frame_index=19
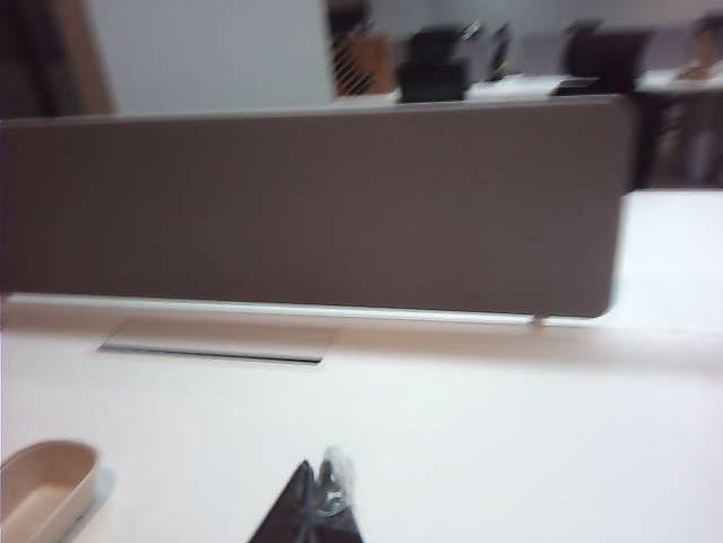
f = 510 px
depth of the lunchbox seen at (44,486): 57.7cm.
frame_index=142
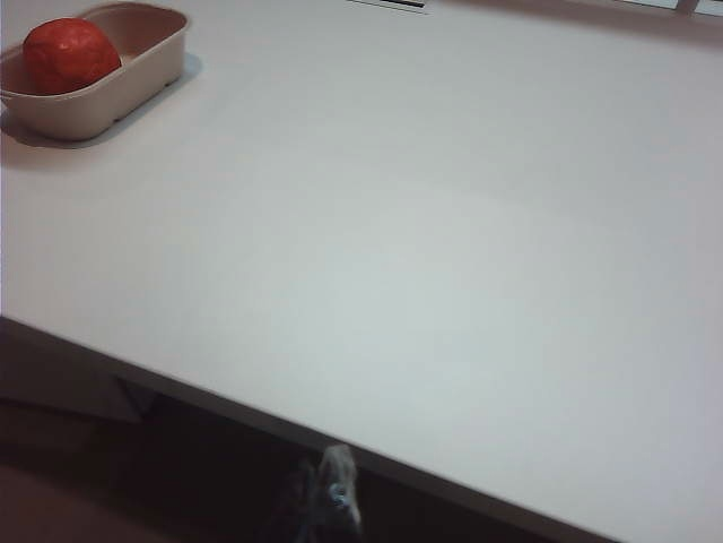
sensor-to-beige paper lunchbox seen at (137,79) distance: 45.0cm.
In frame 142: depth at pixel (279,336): 31.2cm.
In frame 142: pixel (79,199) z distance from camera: 38.9cm.
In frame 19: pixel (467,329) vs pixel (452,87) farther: Pixel (452,87).
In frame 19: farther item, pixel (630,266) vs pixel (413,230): Pixel (630,266).
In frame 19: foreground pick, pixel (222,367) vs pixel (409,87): Pixel (222,367).
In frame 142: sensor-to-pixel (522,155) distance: 45.2cm.
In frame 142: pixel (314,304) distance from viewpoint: 33.0cm.
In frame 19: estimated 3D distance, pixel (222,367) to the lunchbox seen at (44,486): 27.3cm.
